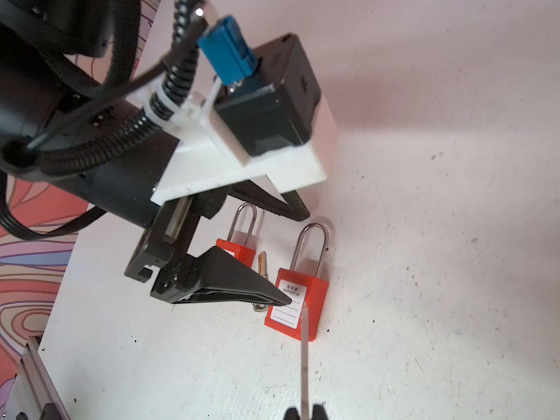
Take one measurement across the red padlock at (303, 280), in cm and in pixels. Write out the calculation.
Real size ≈ 4.1 cm
Endpoints: (278, 273), (328, 287)
Size in the image = √((328 − 278)² + (287 − 273)²) = 52 px
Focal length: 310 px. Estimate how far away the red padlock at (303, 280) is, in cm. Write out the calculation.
Depth = focal length × real size ÷ size in the image = 310 × 4.1 ÷ 52 = 24.4 cm
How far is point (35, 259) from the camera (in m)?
0.608
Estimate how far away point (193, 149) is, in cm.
14.9
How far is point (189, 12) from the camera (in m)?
0.099
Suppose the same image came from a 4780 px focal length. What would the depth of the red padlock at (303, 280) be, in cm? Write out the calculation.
Depth = focal length × real size ÷ size in the image = 4780 × 4.1 ÷ 52 = 376.9 cm
